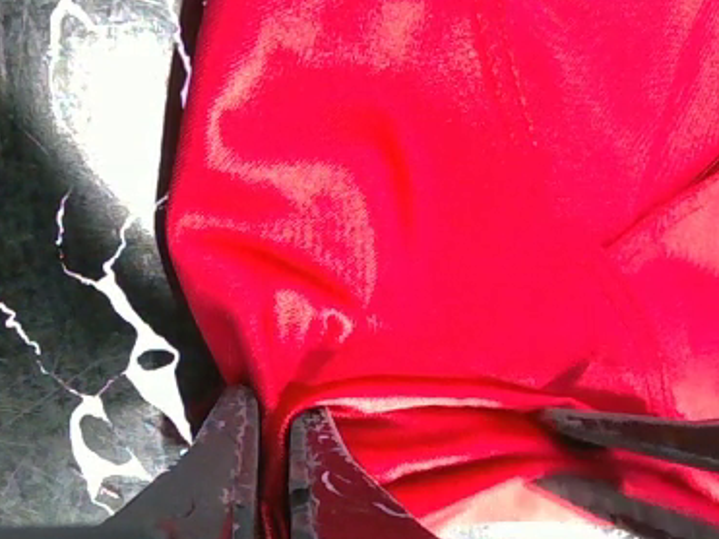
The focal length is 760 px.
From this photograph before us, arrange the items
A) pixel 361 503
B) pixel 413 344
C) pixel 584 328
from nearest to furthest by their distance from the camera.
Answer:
pixel 361 503
pixel 413 344
pixel 584 328

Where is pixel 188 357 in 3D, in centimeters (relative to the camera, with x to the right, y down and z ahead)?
(-3.5, 1.8, 15.0)

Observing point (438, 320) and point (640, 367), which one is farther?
point (640, 367)

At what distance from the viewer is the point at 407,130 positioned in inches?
5.97

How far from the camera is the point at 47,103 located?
123mm

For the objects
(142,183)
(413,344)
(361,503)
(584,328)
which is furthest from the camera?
(584,328)

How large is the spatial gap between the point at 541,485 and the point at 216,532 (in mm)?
125

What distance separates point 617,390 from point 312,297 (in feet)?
0.312

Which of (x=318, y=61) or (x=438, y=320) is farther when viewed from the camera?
(x=438, y=320)

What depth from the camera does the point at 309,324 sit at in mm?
145

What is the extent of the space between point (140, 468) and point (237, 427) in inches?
1.82

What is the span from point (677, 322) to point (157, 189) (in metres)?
0.142

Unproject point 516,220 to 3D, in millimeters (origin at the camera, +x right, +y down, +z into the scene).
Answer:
(34, -11, 171)

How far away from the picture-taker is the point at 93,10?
122 mm

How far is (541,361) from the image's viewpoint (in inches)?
7.21

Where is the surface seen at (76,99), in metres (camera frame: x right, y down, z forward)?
(-0.048, -0.029, 0.125)

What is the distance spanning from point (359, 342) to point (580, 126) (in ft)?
0.226

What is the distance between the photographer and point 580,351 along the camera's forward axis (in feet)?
0.617

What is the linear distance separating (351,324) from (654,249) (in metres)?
0.088

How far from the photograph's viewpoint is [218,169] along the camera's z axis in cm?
13.3

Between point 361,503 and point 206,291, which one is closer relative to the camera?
point 361,503

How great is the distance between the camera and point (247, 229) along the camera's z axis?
0.138 meters

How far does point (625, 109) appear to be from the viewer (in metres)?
0.178
